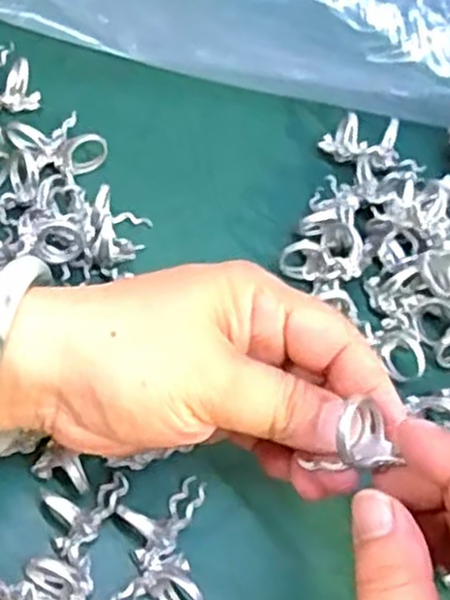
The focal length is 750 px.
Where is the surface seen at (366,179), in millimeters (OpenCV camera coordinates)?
(68, -59, 378)

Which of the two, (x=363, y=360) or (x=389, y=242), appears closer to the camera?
(x=363, y=360)

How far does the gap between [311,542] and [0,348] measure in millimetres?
150

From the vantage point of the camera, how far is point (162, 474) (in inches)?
11.83

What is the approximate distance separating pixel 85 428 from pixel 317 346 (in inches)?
3.10

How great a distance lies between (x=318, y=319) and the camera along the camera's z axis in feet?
0.809

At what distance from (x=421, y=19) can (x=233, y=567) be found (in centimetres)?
31.2

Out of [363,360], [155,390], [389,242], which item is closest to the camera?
[155,390]

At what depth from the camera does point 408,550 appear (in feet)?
0.710

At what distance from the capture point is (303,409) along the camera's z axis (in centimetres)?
24.2

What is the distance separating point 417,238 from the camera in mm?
356

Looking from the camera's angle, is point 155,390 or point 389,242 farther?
point 389,242

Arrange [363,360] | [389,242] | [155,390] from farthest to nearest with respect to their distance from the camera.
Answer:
[389,242] > [363,360] > [155,390]

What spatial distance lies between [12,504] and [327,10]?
1.048 feet

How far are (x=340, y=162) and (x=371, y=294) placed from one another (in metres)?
0.076

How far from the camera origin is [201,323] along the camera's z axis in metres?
0.233

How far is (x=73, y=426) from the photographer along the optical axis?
0.791 ft

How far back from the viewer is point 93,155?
366mm

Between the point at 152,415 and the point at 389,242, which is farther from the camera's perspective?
the point at 389,242

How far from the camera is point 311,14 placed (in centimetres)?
43.4

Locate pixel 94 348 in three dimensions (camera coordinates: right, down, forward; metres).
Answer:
(-0.040, 0.015, 0.228)

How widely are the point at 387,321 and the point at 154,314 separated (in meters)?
0.151

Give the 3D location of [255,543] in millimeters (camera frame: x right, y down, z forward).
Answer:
(11, 94, 299)
